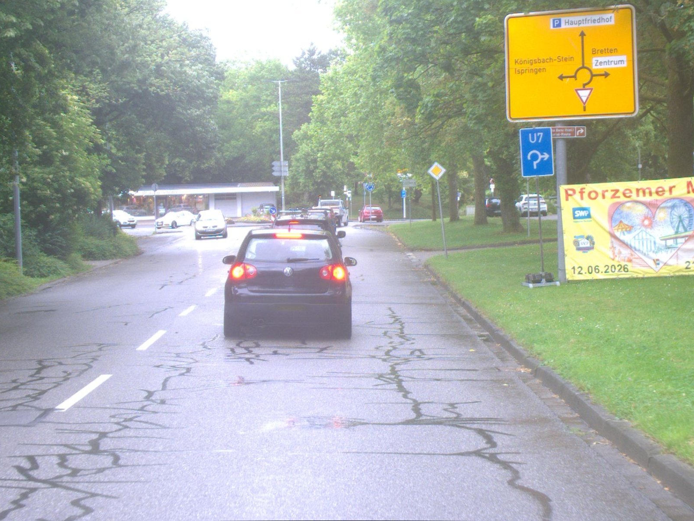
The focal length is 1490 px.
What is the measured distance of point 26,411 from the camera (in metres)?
12.4

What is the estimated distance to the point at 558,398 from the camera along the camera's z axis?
13.6 m

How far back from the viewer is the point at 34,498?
8590mm

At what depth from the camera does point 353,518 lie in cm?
806

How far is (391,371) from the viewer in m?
15.8

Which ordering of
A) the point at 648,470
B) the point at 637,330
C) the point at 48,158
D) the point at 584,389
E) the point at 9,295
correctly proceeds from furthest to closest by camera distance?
the point at 48,158, the point at 9,295, the point at 637,330, the point at 584,389, the point at 648,470

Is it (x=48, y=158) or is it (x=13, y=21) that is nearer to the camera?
(x=13, y=21)

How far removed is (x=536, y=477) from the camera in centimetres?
940

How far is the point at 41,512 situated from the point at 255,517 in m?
1.16

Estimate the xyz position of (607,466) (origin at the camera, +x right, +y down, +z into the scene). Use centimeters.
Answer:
(171, 134, 978)

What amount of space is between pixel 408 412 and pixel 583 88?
16174 mm

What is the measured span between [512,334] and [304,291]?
2.89 meters

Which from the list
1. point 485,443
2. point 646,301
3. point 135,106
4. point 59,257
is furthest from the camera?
point 135,106

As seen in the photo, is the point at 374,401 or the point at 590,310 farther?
the point at 590,310

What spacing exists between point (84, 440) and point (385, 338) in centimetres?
993

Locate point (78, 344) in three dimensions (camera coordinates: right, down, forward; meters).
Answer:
(-3.49, 1.08, 19.33)

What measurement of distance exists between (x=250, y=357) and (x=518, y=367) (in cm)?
318

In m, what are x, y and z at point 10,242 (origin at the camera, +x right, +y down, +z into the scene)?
(-8.63, -0.47, 38.04)

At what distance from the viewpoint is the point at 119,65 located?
932 inches

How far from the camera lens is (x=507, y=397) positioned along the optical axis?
13405mm

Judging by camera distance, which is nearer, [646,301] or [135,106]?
[646,301]

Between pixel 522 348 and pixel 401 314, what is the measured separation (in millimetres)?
6508

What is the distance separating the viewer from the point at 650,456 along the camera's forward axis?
9720 mm
